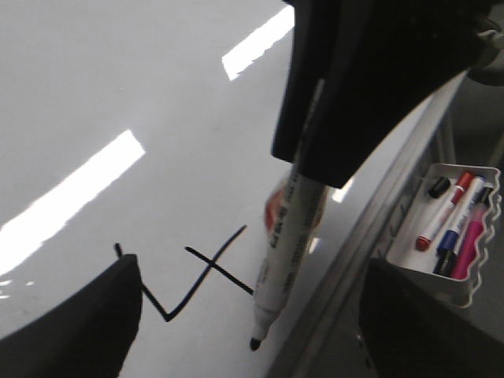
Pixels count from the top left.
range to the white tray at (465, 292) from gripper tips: 0.372 m.
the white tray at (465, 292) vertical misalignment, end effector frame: Down 0.184 m.
